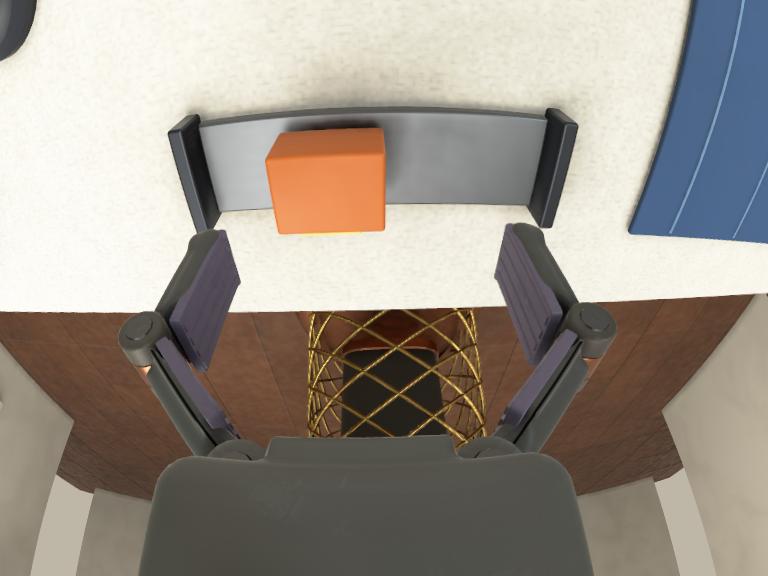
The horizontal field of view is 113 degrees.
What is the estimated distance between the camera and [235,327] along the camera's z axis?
54.81 inches

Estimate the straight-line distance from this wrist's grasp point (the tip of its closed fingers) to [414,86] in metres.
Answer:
0.110

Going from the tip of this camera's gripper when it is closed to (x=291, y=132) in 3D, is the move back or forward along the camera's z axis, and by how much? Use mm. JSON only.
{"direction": "forward", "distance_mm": 54}

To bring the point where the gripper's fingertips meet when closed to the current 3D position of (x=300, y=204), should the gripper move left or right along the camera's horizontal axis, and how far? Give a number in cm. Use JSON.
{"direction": "left", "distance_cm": 3.4}

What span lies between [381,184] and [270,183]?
53 mm

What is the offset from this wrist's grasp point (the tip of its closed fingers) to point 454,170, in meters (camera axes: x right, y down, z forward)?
(0.047, -0.055, 0.080)

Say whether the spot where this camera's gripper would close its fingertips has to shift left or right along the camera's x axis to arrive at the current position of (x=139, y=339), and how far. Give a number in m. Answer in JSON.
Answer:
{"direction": "left", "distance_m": 0.058}

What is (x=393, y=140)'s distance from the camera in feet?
0.662

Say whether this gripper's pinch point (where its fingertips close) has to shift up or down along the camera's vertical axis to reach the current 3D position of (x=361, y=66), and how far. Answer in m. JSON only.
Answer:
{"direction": "up", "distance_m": 0.102}

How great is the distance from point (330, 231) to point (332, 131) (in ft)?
0.172

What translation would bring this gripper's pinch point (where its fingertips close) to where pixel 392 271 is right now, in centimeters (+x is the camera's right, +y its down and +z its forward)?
(1.3, 0.1, 14.2)

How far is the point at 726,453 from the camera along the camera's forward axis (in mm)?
1493

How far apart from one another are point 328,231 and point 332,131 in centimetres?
5.2

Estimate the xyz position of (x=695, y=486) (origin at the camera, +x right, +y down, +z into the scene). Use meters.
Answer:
(2.010, 1.281, 1.695)

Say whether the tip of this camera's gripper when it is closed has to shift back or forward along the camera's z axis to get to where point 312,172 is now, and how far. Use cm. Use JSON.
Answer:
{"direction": "forward", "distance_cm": 3.5}

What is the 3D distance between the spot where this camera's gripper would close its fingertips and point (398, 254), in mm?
133

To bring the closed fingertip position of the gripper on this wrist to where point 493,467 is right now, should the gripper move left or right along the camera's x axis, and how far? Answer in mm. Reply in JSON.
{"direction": "right", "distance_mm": 23}

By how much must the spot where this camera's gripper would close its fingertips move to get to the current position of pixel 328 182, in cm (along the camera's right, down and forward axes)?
(-1.9, -3.6, 3.9)

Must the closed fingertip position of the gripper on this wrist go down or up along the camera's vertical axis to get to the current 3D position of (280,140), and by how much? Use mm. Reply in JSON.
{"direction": "up", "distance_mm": 61}

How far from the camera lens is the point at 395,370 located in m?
1.065
